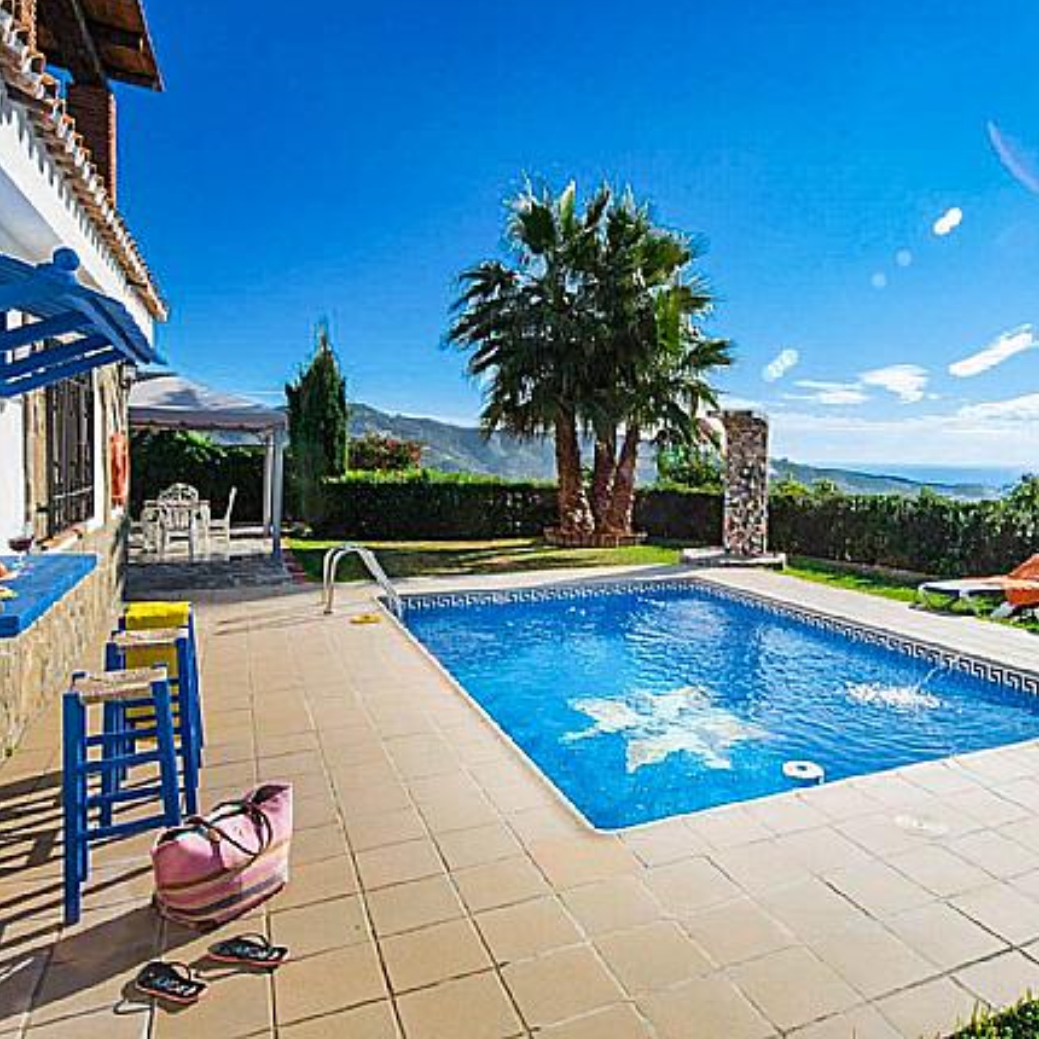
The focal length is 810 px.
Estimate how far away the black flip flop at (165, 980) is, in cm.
293.9
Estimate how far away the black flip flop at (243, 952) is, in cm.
310.9
